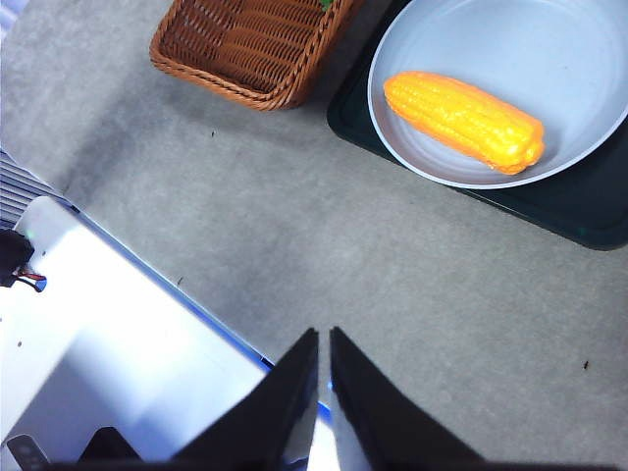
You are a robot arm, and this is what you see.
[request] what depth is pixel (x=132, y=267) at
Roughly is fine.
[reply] Maybe 0.45 metres.
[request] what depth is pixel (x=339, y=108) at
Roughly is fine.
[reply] Maybe 0.41 metres.
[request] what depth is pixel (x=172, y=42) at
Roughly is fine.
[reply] Maybe 0.46 metres.
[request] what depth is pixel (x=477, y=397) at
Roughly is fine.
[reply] Maybe 0.31 metres.
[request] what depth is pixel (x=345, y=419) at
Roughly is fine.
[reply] Maybe 0.09 metres.
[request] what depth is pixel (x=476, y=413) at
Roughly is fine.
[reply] Maybe 0.30 metres.
